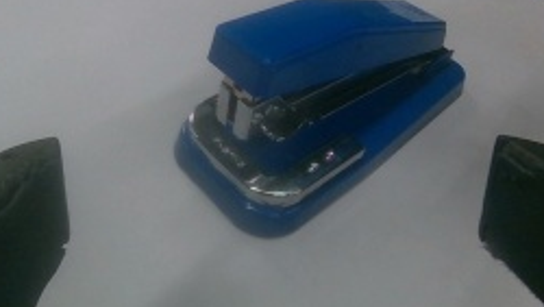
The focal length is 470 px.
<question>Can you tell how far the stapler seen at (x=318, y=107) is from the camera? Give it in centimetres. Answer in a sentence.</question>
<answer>Relative to the camera, the stapler seen at (x=318, y=107) sits at a depth of 16.7 cm.</answer>
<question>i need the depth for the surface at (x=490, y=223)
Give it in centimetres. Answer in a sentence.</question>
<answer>The picture puts the surface at (x=490, y=223) at a depth of 9.2 cm.</answer>
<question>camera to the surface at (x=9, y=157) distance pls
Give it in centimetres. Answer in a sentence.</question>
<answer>The z-distance from the camera to the surface at (x=9, y=157) is 7.6 cm.</answer>
